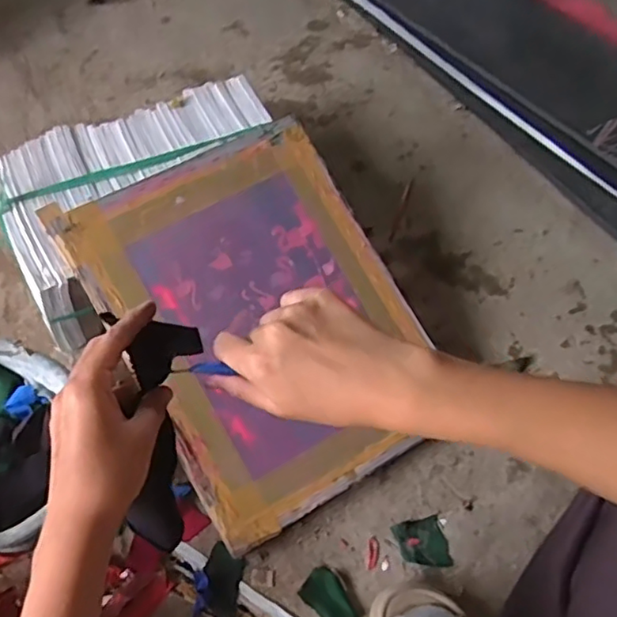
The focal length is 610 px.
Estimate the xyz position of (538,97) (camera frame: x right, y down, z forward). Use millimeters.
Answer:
(382, -347, 1155)

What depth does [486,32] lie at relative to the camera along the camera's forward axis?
1265 mm

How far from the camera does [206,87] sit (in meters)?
0.98

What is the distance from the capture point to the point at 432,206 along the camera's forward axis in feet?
3.52

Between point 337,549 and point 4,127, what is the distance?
95.8 cm

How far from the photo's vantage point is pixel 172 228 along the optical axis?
29.23 inches

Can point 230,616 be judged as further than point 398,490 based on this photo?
No

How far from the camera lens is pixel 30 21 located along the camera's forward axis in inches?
52.65

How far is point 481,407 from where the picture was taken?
316 mm

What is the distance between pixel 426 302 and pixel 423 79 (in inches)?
19.81

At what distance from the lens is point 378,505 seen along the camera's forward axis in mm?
746

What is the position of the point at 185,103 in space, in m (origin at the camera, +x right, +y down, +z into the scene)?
(-0.192, -0.303, 0.965)

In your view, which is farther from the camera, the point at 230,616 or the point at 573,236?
the point at 573,236

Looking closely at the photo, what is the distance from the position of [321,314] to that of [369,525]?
1.504 feet

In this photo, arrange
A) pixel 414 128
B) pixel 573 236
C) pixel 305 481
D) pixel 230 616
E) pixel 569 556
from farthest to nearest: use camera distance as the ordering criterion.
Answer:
pixel 414 128 > pixel 573 236 > pixel 305 481 > pixel 230 616 > pixel 569 556

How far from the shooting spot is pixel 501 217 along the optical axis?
1.05m

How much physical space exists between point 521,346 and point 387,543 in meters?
0.35

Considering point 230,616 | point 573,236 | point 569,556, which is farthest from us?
point 573,236

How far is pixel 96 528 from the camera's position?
0.936 feet

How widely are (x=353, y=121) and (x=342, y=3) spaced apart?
360 millimetres

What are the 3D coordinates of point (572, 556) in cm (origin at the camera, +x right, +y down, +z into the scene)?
(16.4, 15.8, 38.6)

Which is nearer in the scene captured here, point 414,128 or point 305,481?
point 305,481

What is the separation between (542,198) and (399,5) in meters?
0.53
